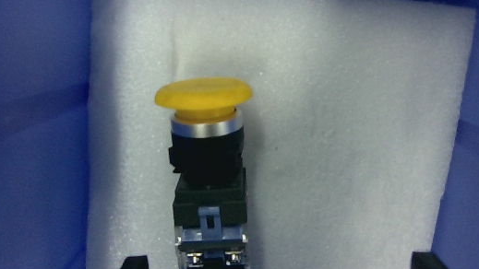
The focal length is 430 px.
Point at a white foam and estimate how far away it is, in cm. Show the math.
Location: (354, 76)
Edges: (91, 147), (445, 179)
Span in the image = √((445 − 91)² + (179 − 147)²) = 355 px
True span ≈ 16.8 cm
Depth = focal length × true span ÷ span in the image = 430 × 16.8 ÷ 355 = 20.3 cm
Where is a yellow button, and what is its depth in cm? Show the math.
Location: (200, 100)
Edges: (156, 103), (250, 97)
Span in the image = √((250 − 156)² + (103 − 97)²) = 94 px
True span ≈ 3.6 cm
Depth = focal length × true span ÷ span in the image = 430 × 3.6 ÷ 94 = 16.5 cm
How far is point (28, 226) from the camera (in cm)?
15.9
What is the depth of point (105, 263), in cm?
20.9
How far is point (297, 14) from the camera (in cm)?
19.2
